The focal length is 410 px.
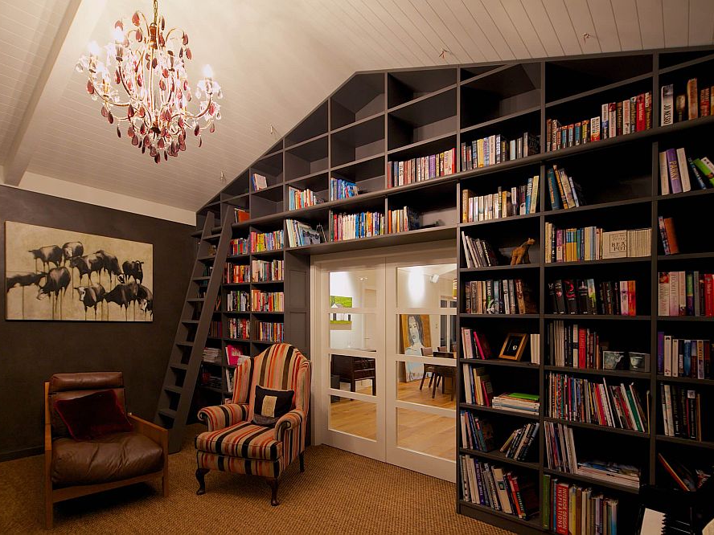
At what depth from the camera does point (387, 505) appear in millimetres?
2995

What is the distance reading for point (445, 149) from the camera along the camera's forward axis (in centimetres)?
337

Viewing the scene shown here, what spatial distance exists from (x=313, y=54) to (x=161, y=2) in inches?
44.6

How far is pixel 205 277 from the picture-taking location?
15.9 ft

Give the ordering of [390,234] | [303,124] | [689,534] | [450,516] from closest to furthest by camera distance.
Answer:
[689,534], [450,516], [390,234], [303,124]

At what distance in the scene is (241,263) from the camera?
199 inches

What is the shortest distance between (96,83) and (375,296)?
2760mm

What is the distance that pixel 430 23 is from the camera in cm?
262

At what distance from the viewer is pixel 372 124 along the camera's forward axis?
369cm

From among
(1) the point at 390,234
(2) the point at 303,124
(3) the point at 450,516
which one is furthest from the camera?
(2) the point at 303,124

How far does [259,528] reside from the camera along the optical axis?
2.69 meters

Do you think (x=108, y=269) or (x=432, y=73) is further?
(x=108, y=269)

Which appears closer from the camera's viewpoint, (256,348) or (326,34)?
(326,34)

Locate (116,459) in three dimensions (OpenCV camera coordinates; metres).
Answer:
(-1.73, 1.38, 2.89)

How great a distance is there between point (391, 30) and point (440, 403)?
2.95 metres

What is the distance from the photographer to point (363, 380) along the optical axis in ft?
13.4

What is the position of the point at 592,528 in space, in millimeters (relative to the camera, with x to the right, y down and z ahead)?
(1387, 1545, 2410)

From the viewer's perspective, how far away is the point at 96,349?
444 centimetres

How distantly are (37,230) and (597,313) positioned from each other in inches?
195

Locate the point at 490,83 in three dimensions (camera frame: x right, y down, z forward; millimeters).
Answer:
(984, -1367, 3014)

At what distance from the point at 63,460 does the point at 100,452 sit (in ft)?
0.72

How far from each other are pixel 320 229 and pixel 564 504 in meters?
3.11
